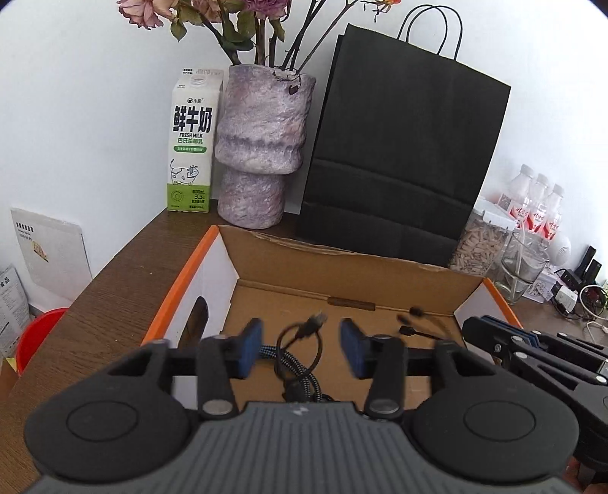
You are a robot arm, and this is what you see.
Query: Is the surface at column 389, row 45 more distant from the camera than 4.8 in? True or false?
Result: True.
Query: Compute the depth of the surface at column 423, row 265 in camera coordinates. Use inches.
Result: 11.6 in.
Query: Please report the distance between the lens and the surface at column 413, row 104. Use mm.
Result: 321 mm.
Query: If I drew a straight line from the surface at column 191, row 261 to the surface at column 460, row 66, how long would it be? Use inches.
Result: 16.2 in.
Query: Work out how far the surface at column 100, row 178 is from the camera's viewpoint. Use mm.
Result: 515 mm.
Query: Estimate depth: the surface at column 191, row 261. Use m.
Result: 0.221 m.
